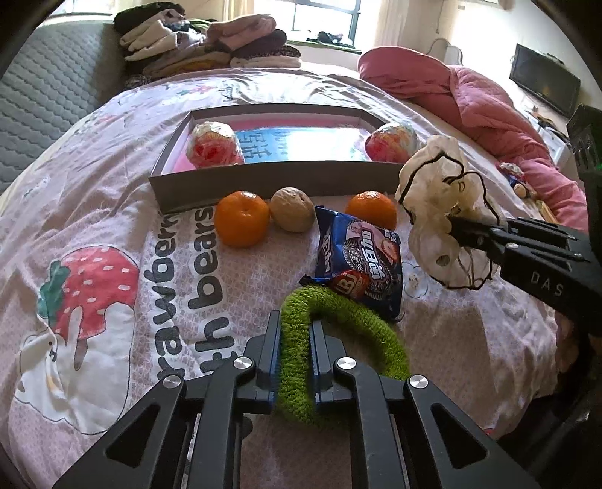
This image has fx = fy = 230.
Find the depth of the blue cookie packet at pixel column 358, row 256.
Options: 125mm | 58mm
125mm

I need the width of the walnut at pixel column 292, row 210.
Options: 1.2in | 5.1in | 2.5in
1.2in

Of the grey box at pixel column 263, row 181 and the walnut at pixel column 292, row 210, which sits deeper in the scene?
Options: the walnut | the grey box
the grey box

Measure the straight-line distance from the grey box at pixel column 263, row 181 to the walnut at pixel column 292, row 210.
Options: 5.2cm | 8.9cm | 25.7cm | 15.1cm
5.2cm

